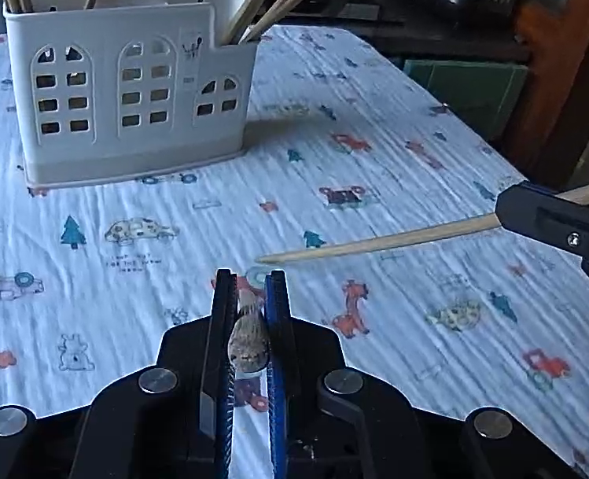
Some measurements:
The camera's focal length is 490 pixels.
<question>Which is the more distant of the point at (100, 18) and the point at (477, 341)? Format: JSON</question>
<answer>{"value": "point at (477, 341)"}</answer>
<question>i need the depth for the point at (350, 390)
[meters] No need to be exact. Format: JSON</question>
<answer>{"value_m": 0.08}</answer>
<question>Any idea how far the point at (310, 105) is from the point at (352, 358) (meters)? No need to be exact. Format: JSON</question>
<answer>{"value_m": 0.32}</answer>
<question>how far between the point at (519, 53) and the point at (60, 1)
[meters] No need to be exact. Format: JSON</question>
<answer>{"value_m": 1.06}</answer>
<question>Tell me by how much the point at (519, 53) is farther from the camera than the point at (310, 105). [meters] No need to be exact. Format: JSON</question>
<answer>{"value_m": 0.50}</answer>
